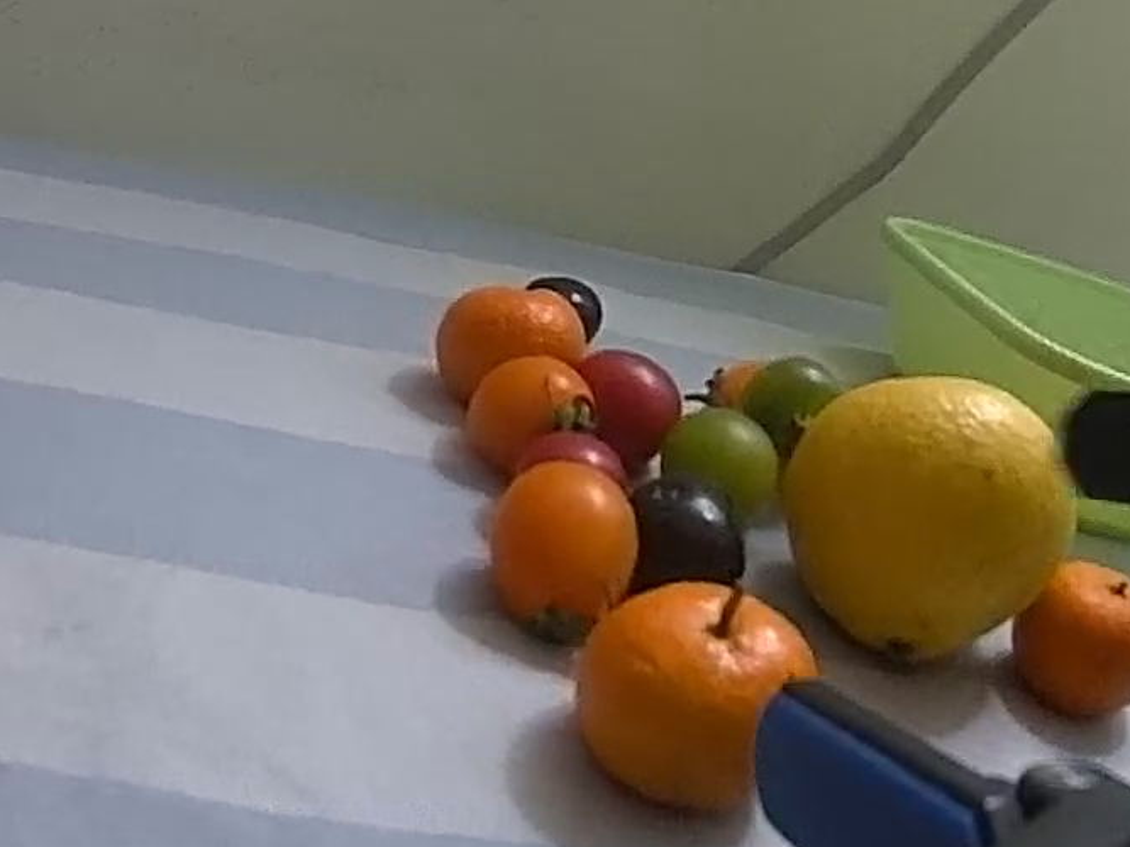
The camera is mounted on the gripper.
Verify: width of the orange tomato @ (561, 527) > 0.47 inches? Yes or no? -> yes
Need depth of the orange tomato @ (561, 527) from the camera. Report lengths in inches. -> 9.4 inches
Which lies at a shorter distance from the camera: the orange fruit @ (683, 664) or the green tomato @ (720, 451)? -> the orange fruit
